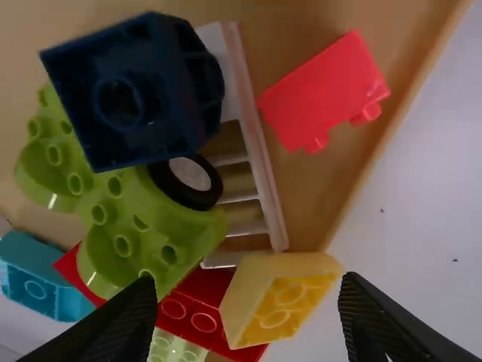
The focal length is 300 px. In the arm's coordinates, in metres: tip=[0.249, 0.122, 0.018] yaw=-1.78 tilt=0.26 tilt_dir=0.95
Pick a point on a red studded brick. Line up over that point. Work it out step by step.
Red studded brick: pixel (204, 322)
Where the gripper would land: (256, 269)
Error right in the image ≈ -0.029 m
Error up in the image ≈ -0.046 m
Image right, in the arm's axes = (cos(yaw), sin(yaw)) = (cos(-1.78), sin(-1.78)) = (-0.208, -0.978)
Image up, in the arm's axes = (-sin(yaw), cos(yaw)) = (0.978, -0.208)
Move = error right × image right + error up × image up = -0.029 × (-0.208, -0.978) + (-0.046) × (0.978, -0.208) = (-0.039, 0.038) m
Goal = tip + move = (0.249, 0.122) + (-0.039, 0.038) = (0.210, 0.160) m
Length of the move = √((-0.039)² + 0.038²) = 0.054 m
Lined up before the move (within 0.02 m)? 0.054 ≥ 0.02, so no
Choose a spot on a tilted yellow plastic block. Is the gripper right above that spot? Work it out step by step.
Tilted yellow plastic block: pixel (279, 302)
Where the gripper would land: (256, 269)
Error right in the image ≈ 0.009 m
Error up in the image ≈ -0.013 m
Image right, in the arm's axes = (cos(yaw), sin(yaw)) = (cos(-1.78), sin(-1.78)) = (-0.208, -0.978)
Image up, in the arm's axes = (-sin(yaw), cos(yaw)) = (0.978, -0.208)
Move = error right × image right + error up × image up = 0.009 × (-0.208, -0.978) + (-0.013) × (0.978, -0.208) = (-0.015, -0.006) m
Goal = tip + move = (0.249, 0.122) + (-0.015, -0.006) = (0.234, 0.116) m
Length of the move = √((-0.015)² + (-0.006)²) = 0.016 m
Lined up (within 0.02 m)? 0.016 < 0.02, so yes
